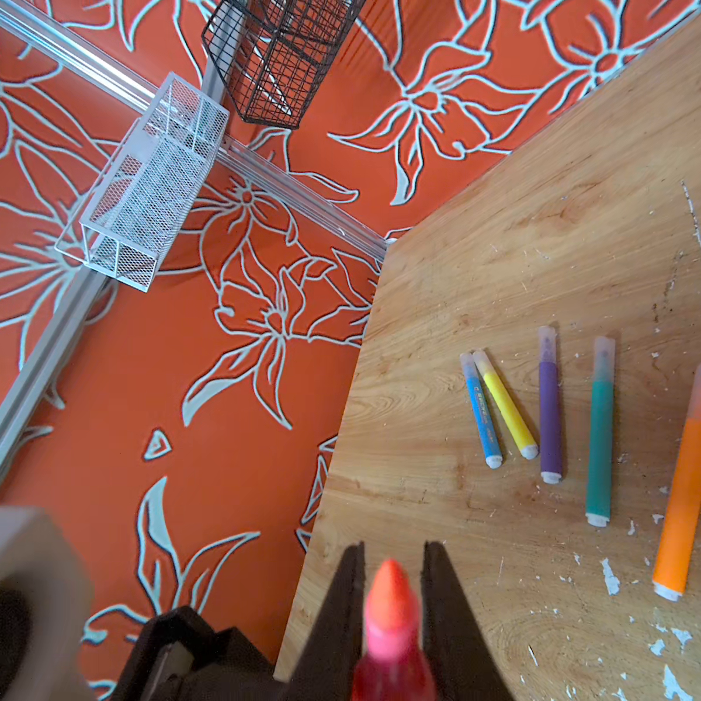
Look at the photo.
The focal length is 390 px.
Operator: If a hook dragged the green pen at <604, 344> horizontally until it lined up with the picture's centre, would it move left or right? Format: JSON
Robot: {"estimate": "left"}
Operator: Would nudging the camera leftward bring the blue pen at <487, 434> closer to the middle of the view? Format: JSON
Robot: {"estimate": "no"}
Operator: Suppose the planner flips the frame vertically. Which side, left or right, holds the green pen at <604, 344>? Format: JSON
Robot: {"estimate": "right"}
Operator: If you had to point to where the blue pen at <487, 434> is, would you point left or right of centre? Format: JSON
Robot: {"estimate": "right"}
